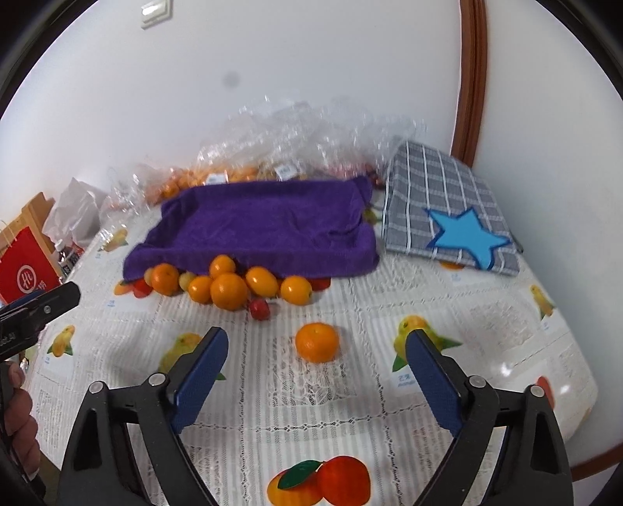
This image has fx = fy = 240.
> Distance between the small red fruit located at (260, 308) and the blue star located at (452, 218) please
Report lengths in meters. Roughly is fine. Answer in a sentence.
Going straight from the small red fruit located at (260, 308) to the blue star located at (452, 218) covers 0.34 m.
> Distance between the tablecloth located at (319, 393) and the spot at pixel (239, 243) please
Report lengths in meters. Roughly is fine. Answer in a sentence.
Going straight from the tablecloth located at (319, 393) to the spot at pixel (239, 243) covers 0.24 m.
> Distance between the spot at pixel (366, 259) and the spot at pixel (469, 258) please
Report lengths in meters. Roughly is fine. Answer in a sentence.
Going straight from the spot at pixel (366, 259) to the spot at pixel (469, 258) covers 0.16 m.
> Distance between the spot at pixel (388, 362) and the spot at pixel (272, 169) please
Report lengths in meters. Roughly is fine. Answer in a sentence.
Going straight from the spot at pixel (388, 362) to the spot at pixel (272, 169) covers 0.42 m.
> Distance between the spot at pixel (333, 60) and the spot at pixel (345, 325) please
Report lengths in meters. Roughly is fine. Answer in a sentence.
Going straight from the spot at pixel (333, 60) to the spot at pixel (345, 325) covers 0.57 m.
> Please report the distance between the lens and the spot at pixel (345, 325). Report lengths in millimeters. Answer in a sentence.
The depth of the spot at pixel (345, 325) is 249 mm.
